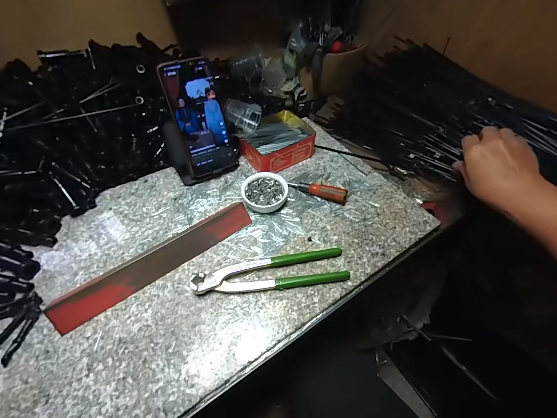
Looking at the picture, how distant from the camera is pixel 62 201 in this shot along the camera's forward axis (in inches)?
15.67

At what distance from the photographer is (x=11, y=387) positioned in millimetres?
268

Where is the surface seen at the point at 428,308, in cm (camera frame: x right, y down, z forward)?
(46.5, 30.8, 80.9)

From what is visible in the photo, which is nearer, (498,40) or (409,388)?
(498,40)

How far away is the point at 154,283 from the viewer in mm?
341

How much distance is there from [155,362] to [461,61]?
2.617 feet

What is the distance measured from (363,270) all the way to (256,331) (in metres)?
0.16

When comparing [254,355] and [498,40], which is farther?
[498,40]

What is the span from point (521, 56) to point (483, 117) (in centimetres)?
17.2

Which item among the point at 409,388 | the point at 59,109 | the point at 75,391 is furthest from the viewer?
the point at 409,388

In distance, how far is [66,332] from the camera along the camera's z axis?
0.30 metres

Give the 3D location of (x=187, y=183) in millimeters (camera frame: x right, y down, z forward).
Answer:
(-155, -43, 448)

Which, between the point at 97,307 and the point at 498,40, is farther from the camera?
the point at 498,40

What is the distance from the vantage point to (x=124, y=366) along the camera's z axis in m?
0.28

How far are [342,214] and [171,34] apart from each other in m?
0.52

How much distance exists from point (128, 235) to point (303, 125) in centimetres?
35.5

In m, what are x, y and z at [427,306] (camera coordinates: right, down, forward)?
(0.463, 0.301, 0.810)

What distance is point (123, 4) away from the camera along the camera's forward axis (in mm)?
492

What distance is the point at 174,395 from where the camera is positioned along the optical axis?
26.5 centimetres

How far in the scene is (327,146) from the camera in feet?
1.73

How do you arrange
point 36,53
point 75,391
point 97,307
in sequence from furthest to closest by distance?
point 36,53 > point 97,307 > point 75,391

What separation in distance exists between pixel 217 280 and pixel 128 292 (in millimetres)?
111

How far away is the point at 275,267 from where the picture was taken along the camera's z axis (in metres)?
0.36
